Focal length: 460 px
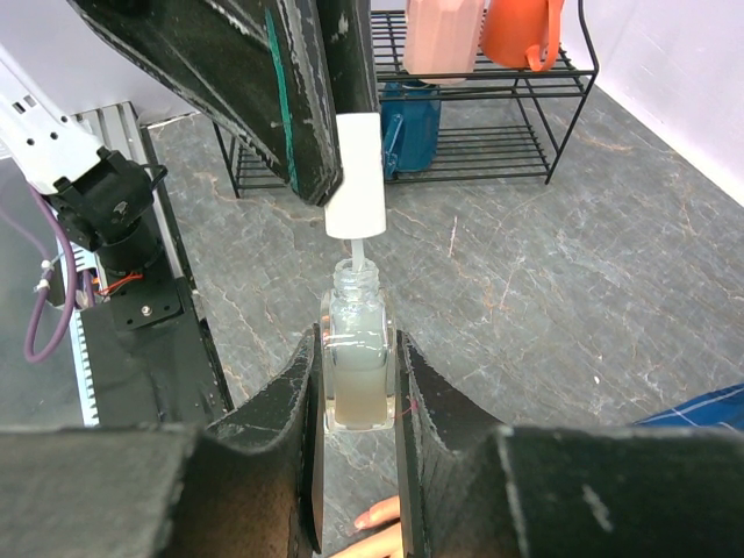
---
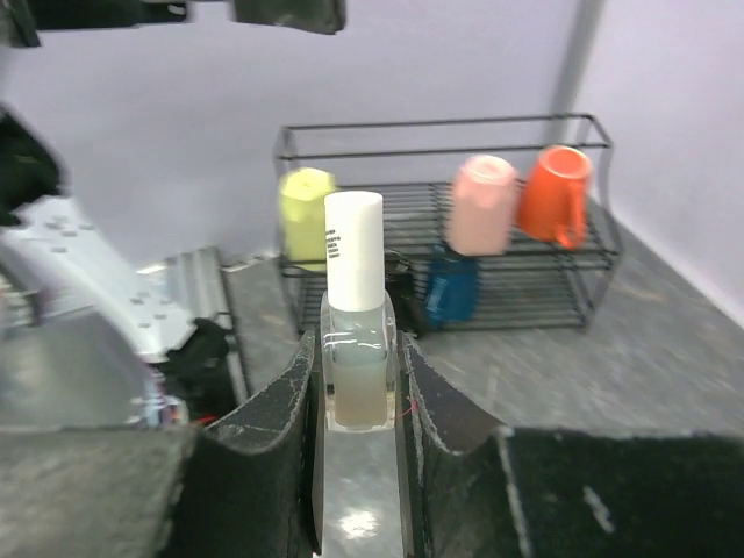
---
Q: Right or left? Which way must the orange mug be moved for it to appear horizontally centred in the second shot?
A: Left
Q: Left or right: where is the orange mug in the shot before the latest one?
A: Right
